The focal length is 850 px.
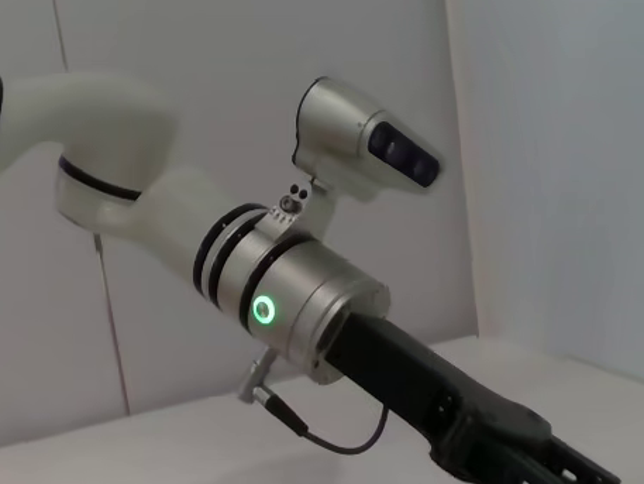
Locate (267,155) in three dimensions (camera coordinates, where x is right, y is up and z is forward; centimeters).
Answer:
(-4.7, 7.4, 72.9)

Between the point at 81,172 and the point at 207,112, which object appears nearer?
the point at 81,172

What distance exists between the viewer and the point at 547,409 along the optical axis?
63.3 cm

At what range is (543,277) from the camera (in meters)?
0.741

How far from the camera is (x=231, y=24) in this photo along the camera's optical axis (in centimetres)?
69.9

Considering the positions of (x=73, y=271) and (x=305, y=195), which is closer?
(x=305, y=195)

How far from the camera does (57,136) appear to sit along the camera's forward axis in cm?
39.6

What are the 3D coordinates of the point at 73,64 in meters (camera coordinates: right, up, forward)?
(-0.191, 0.137, 0.658)

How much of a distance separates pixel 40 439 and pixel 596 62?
517 millimetres

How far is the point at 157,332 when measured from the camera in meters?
0.710

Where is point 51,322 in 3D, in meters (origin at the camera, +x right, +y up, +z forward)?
(-0.215, -0.064, 0.676)

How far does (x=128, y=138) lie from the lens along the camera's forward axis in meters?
0.411

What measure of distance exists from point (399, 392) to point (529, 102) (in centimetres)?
42.3

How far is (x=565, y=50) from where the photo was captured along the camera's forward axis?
66.4 cm

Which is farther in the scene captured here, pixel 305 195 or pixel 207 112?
pixel 207 112

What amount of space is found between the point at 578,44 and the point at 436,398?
0.401 meters

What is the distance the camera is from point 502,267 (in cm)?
78.6

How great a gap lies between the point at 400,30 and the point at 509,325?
0.287 meters

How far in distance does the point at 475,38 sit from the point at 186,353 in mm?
370

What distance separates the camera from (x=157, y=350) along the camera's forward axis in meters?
0.712

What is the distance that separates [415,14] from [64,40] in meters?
0.305
